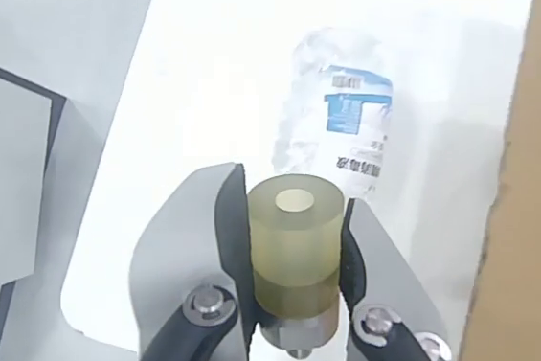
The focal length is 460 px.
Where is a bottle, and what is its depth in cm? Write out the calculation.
Location: (338, 106)
Endpoints: (285, 101), (389, 121)
Size in the image = sqrt((389 - 285)**2 + (121 - 101)**2) = 106 px
Actual size ~ 7.7 cm
Distance from the camera = focal length * actual size / size in the image = 460 * 7.7 / 106 = 33.4 cm
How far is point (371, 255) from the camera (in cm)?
11.1
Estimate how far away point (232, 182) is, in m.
0.12
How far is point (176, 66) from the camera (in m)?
0.36
